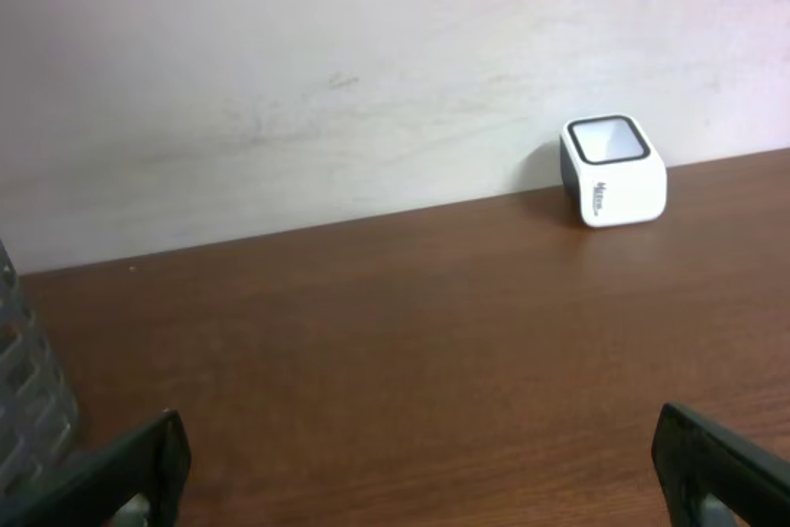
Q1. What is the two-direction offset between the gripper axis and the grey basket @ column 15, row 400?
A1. It's 222 mm left and 107 mm down.

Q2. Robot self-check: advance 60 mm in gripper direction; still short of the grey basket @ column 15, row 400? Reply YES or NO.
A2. YES

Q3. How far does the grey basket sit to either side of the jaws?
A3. My estimate is 222 mm left.

